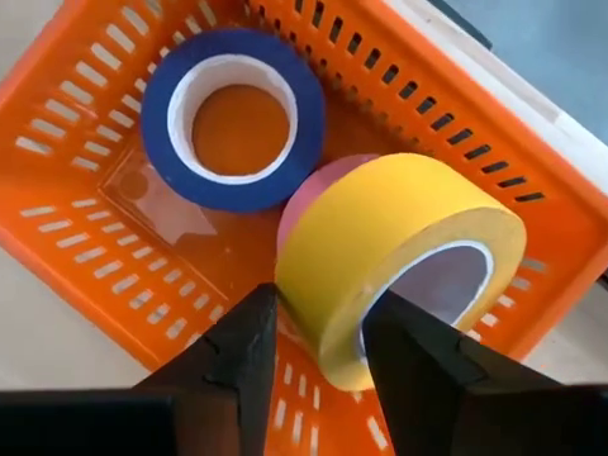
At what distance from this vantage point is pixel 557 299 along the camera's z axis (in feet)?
0.36

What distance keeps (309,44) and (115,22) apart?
0.06m

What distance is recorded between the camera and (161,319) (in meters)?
0.12

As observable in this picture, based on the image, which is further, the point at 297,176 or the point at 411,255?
the point at 297,176

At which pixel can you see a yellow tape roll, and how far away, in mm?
(404, 241), 82 mm

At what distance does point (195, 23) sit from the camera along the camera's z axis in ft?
0.47

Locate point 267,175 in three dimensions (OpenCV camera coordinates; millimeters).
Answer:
(-12, -18, 139)

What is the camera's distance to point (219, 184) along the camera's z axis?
0.14m

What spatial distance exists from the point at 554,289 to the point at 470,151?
4.5cm

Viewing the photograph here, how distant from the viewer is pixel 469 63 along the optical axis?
16.2cm

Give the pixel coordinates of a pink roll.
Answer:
[302,204]

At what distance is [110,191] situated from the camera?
16.2cm

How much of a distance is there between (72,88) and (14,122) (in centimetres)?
2.2

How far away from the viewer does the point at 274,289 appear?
0.336 feet

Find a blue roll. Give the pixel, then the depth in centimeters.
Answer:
(233, 120), 16.2 centimeters

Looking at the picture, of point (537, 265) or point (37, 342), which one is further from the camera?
point (37, 342)

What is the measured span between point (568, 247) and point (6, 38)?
0.700 feet

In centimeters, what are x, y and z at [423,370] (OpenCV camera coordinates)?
(2.0, 2.4, 7.0)

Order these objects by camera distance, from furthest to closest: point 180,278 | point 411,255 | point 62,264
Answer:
point 180,278
point 62,264
point 411,255

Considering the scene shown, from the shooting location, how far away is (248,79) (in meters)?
0.15
